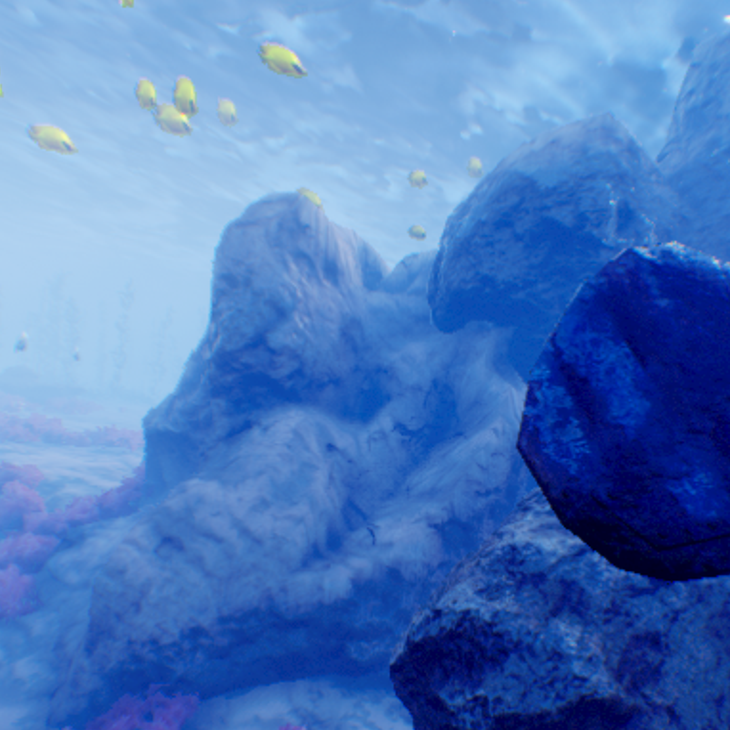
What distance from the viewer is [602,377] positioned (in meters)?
3.04

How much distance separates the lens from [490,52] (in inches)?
700

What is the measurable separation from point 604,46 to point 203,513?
15.3 meters

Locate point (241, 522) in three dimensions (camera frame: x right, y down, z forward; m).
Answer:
(-1.76, 2.34, 8.86)

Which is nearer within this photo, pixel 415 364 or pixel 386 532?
pixel 386 532

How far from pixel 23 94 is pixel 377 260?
20.4 m

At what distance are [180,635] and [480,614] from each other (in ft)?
17.5

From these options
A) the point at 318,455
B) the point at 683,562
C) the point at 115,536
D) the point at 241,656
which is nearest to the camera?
the point at 683,562

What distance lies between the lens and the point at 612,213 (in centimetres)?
1041

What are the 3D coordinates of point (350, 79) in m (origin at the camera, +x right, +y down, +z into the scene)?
(-0.30, -8.70, 20.82)

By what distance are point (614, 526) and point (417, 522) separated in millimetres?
6593

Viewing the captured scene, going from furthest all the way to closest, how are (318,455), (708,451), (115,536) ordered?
(115,536) → (318,455) → (708,451)

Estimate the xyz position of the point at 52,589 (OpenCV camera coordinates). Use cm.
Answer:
(-529, 391, 1061)

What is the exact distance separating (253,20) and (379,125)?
6.25 m

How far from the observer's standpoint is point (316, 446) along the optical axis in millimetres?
9859

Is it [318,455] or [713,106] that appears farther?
[713,106]

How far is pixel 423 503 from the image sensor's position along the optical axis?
9.26 metres

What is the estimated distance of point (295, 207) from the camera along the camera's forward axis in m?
11.1

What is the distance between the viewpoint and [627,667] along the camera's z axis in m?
3.92

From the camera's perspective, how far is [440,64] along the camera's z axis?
18.9 m

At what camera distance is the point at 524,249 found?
10.6 meters

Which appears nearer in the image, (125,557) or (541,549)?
(541,549)

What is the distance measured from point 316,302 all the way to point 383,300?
7.07ft
